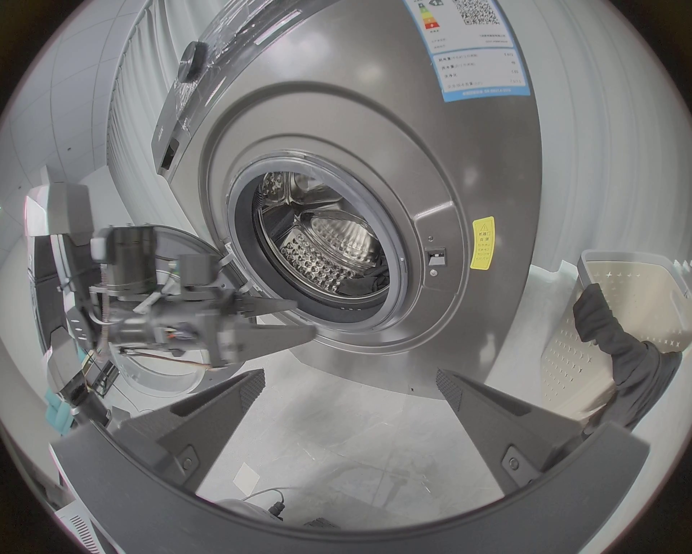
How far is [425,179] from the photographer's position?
0.142 metres

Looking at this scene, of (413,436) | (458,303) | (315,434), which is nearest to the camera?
(458,303)

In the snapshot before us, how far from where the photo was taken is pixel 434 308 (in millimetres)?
232

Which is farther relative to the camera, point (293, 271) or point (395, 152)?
point (293, 271)

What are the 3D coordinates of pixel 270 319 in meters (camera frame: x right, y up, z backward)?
(-0.212, -0.121, -0.492)

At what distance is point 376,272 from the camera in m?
0.492

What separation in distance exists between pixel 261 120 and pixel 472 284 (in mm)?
292

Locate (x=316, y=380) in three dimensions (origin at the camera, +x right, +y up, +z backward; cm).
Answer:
(-10.9, -37.6, -61.9)

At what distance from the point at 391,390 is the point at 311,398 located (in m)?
0.276

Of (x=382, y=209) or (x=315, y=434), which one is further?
(x=315, y=434)

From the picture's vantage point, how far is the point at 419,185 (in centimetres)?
14.8

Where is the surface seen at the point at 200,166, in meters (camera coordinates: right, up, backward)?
(-0.236, 0.177, -0.226)

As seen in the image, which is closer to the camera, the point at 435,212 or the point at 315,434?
the point at 435,212

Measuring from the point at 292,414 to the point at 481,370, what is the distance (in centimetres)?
58.4

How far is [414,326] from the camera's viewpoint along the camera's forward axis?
27.3 cm

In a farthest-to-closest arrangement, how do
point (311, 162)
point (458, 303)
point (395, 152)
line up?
point (458, 303)
point (311, 162)
point (395, 152)

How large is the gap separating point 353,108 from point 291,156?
0.275 ft

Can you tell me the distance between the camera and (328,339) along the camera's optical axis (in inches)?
16.75

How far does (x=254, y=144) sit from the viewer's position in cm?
18.3

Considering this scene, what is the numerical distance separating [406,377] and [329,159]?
0.446 metres

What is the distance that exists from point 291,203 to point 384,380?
59.6 cm

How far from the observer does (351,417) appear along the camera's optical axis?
0.476 meters

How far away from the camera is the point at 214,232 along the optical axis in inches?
13.48
